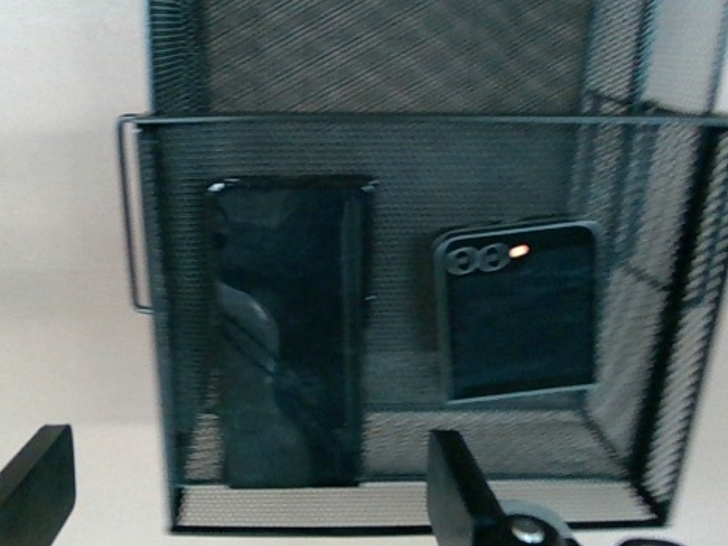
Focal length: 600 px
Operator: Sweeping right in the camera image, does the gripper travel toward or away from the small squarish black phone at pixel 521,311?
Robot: toward
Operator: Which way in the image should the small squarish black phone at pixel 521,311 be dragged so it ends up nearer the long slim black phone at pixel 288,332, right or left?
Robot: left
